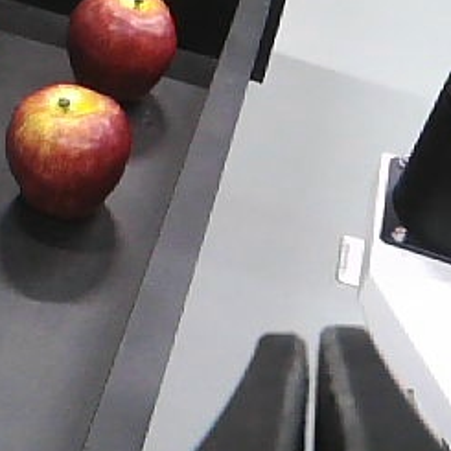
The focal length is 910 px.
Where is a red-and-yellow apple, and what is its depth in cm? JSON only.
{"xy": [120, 45], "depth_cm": 63.5}
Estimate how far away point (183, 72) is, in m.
0.740
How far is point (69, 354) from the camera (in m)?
0.502
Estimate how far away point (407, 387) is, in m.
0.464
